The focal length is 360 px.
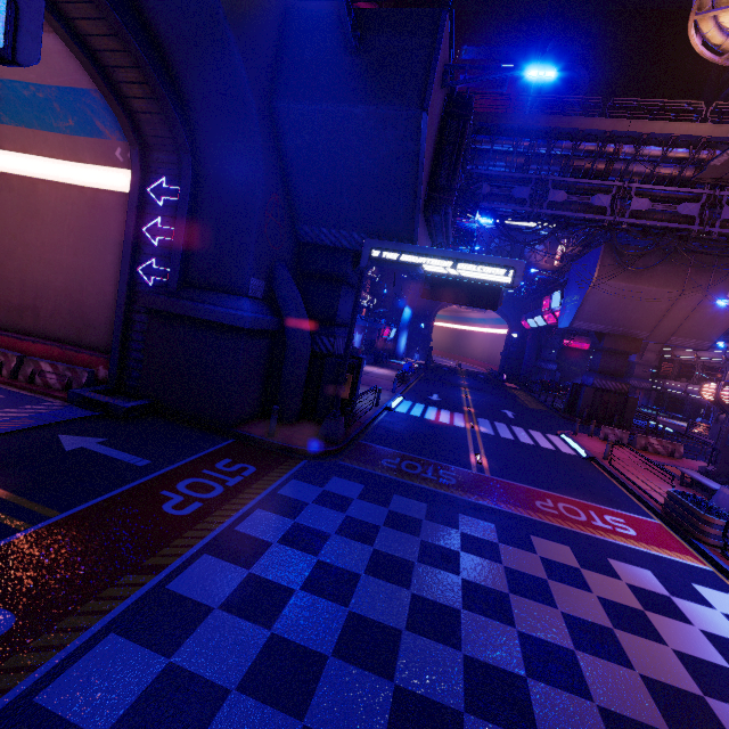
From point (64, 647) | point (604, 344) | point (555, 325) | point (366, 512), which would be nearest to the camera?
point (64, 647)

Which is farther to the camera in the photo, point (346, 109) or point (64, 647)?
point (346, 109)

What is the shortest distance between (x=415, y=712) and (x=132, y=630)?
3.80m

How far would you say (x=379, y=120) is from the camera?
1098 cm

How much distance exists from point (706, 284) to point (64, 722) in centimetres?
3605

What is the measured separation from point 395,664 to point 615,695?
3.26m

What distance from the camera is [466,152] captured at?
51.2 ft

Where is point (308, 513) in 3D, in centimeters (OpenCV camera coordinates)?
(-131, 347, 850)

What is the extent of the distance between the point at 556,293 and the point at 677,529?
29433 millimetres

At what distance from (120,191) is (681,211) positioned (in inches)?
1210

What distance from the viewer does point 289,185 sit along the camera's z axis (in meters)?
13.5

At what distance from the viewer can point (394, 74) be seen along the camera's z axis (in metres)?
10.6

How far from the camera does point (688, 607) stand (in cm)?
771

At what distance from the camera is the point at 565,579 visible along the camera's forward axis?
25.8ft

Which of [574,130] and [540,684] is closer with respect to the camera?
[540,684]

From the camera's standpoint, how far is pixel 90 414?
11586 millimetres

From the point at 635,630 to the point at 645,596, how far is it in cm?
152

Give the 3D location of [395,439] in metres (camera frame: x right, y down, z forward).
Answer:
(1.34, 3.19, 15.56)

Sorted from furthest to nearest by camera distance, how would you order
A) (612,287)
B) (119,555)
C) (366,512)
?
(612,287), (366,512), (119,555)

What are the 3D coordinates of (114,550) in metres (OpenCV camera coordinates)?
(-4.24, 3.16, 6.18)

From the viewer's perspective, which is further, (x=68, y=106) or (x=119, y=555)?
(x=68, y=106)

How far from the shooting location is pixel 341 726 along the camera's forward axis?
419 cm

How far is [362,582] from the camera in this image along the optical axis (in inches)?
259
